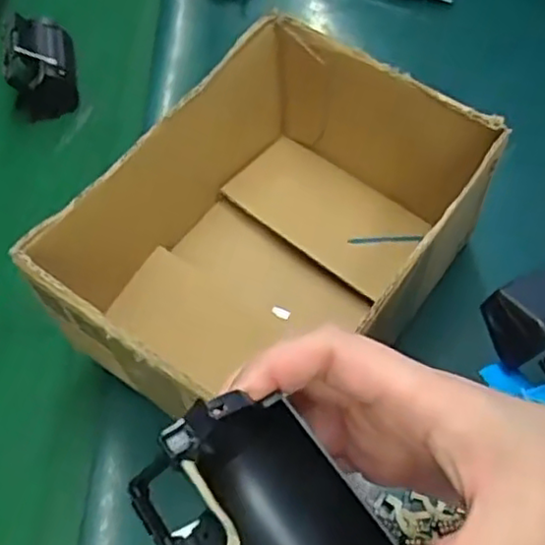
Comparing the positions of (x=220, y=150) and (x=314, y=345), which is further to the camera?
(x=220, y=150)

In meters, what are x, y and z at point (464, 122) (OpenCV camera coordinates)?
(0.098, -0.076, 0.333)

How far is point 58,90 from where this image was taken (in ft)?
1.588

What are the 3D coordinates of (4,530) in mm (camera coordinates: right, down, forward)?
(-142, 137, 366)

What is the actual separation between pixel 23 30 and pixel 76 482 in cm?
31.9

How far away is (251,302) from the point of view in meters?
0.391

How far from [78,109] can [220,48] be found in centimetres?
11.9

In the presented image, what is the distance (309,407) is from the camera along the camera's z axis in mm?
236

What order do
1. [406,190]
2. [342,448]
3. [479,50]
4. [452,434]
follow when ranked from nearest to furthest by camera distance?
[452,434] → [342,448] → [406,190] → [479,50]

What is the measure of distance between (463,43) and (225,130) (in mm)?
237

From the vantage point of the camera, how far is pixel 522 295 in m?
0.259

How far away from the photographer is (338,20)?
539 millimetres

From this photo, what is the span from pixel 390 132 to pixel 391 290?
0.417ft

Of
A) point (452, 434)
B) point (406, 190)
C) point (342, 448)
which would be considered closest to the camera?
point (452, 434)

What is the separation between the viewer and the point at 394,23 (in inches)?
20.88

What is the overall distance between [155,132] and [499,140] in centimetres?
17.0

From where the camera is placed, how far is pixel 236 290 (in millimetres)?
392

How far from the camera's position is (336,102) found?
0.387m

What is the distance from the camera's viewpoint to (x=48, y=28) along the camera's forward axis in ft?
1.641

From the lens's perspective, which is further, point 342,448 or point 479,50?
point 479,50

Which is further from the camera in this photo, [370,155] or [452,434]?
[370,155]

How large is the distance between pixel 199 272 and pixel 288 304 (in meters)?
0.055

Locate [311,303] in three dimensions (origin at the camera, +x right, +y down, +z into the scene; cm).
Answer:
(2.3, 1.8, 39.0)
